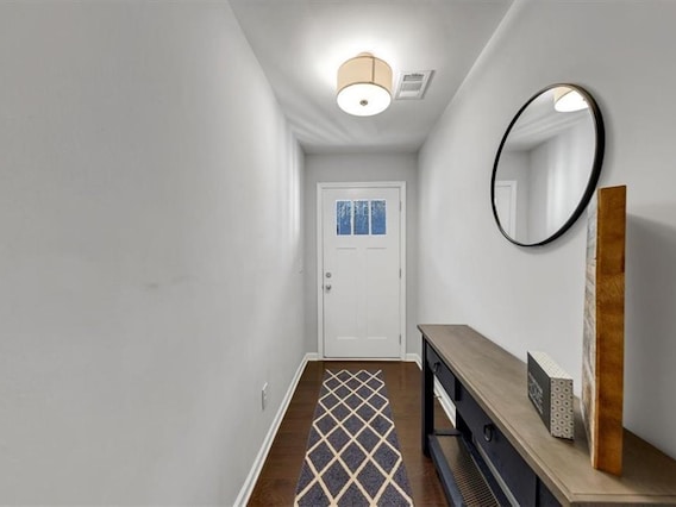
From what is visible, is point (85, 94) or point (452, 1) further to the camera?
point (452, 1)

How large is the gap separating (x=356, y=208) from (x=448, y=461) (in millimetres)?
2507

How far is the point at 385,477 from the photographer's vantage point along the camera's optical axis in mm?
1748

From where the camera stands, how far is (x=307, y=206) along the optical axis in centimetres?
353

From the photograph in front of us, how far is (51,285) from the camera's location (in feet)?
2.00

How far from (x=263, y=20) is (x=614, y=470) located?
6.78 feet

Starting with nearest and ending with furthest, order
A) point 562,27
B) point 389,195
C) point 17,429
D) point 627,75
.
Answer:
point 17,429 → point 627,75 → point 562,27 → point 389,195

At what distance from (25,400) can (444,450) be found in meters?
1.86

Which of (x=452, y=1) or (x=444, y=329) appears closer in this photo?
(x=452, y=1)

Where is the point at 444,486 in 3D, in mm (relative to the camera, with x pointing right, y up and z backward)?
(550, -1195, -1561)

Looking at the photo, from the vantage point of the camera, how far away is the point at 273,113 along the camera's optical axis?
2.20m

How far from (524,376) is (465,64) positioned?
1.75 metres

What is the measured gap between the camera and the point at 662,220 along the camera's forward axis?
0.74 m

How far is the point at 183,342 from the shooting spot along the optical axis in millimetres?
1068

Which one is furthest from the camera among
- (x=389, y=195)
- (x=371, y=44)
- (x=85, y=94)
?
(x=389, y=195)

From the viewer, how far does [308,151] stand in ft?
11.2

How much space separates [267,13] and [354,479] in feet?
8.06

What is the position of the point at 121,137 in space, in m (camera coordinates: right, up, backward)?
(-0.54, 0.29, -0.79)

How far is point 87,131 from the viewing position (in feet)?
2.27

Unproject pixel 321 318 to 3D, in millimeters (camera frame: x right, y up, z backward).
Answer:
(-178, -749, -3560)

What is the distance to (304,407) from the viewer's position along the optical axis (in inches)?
99.0

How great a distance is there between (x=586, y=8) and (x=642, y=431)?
1.30 m

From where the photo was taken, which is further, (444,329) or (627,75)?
(444,329)
